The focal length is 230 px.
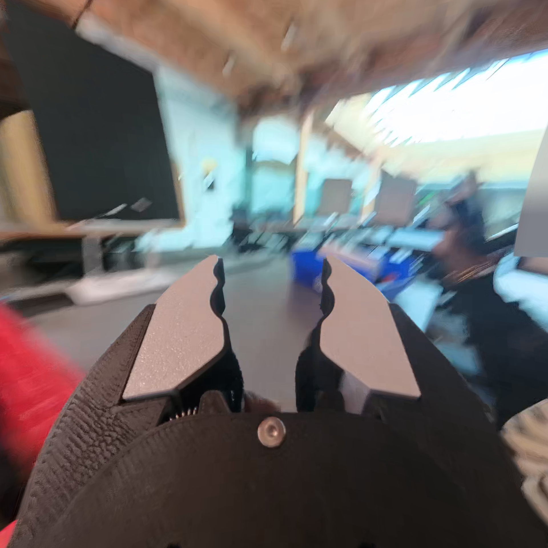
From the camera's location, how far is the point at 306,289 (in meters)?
0.664

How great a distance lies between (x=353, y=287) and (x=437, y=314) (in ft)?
1.890

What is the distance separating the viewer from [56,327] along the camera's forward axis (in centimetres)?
39.5

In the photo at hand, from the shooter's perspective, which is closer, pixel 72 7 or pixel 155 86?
pixel 155 86

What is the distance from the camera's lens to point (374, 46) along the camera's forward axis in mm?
3592

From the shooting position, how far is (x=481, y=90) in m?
3.986

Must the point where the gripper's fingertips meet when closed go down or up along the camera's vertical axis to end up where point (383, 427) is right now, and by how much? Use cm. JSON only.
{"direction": "down", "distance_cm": 4.3}

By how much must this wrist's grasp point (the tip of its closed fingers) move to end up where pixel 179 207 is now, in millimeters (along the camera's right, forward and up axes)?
(-273, 519, 183)

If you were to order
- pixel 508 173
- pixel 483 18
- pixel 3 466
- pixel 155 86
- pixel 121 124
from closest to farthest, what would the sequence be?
pixel 3 466
pixel 121 124
pixel 155 86
pixel 483 18
pixel 508 173

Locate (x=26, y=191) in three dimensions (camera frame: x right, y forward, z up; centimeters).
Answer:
(-47.4, 44.0, 15.9)

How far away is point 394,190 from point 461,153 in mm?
4447

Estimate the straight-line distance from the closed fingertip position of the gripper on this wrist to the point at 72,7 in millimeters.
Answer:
5067

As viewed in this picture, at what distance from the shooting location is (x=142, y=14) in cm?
325.3

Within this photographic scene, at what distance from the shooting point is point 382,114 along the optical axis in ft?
15.829

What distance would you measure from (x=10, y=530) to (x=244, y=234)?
2.935m

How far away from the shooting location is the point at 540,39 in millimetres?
2684

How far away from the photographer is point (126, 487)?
0.042 meters

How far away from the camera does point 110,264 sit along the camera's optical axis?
1833 mm

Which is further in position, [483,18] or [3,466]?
[483,18]

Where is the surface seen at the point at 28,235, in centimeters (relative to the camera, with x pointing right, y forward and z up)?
(-143.7, 134.3, 22.8)

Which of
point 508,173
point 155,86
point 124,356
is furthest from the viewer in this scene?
point 508,173

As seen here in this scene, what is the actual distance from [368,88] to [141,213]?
483.4 centimetres

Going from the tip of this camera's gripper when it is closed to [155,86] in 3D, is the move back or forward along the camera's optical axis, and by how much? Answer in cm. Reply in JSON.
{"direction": "forward", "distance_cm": 49.0}

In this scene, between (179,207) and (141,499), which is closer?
(141,499)

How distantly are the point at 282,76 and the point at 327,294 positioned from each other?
5.220 metres

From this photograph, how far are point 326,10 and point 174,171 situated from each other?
140.41 inches

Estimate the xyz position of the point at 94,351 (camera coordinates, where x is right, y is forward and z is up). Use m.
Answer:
(-0.265, 0.339, -0.115)
